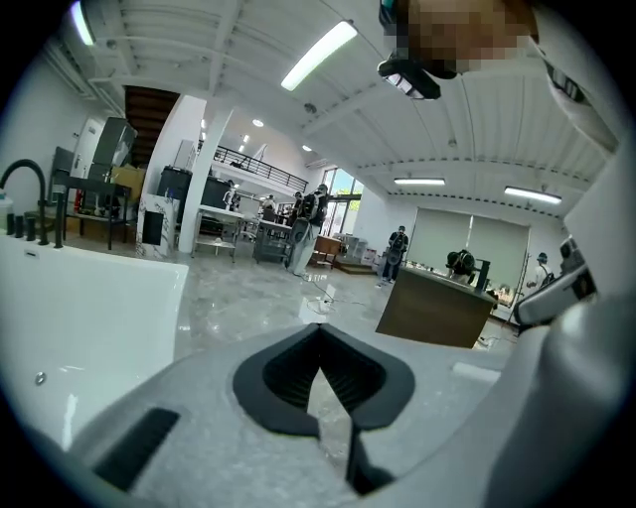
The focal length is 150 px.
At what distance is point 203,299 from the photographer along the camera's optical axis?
3.621 feet

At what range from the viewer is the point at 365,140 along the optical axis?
8.470 ft

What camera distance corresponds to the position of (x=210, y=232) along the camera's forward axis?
2.349 m

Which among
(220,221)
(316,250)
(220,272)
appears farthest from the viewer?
(316,250)

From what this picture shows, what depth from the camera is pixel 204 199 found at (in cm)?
215.5

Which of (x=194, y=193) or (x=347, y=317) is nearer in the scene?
(x=347, y=317)

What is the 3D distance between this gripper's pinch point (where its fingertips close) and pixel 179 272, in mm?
567

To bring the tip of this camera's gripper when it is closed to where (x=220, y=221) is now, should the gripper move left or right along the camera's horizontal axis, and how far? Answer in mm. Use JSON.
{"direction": "left", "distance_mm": 1677}

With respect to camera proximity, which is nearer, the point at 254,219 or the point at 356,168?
the point at 254,219

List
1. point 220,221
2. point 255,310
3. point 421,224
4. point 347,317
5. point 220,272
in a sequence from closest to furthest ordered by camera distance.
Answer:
1. point 255,310
2. point 347,317
3. point 220,272
4. point 220,221
5. point 421,224

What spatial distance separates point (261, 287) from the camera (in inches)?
68.41

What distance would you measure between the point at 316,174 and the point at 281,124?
4228 millimetres

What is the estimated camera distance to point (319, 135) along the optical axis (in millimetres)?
2810

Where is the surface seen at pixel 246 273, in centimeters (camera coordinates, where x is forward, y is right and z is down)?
(201.7, -102.8, 35.5)

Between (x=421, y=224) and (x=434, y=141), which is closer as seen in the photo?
(x=434, y=141)

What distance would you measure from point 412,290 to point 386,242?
4669 millimetres

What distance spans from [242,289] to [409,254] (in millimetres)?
4818

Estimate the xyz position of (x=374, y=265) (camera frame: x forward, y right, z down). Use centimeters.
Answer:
(487.2, 189.4, 56.6)

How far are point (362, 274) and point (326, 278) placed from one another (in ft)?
5.617

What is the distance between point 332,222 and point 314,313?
5.332 metres

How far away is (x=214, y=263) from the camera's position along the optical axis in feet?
6.410

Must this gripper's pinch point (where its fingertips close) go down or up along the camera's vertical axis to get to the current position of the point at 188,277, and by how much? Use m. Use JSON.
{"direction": "down", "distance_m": 0.265}

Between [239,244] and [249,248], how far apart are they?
213 mm

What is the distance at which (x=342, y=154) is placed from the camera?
339.3 cm

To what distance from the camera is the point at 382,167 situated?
3.308m

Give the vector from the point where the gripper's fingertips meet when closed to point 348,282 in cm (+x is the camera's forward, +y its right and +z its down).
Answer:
(290.2, 61.2, 64.2)

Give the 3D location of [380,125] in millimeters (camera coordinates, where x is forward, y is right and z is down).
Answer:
(2036, 1067, -2139)
